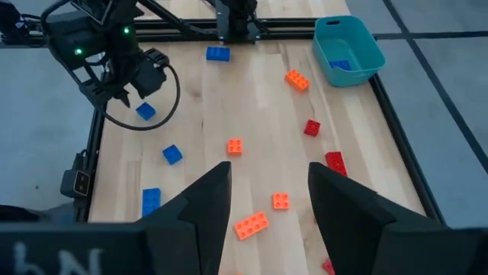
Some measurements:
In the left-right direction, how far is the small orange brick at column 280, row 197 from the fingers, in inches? right: 2.6
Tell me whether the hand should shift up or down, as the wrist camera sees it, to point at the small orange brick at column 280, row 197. down
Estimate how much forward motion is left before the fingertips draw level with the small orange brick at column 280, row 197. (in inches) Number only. 13.7
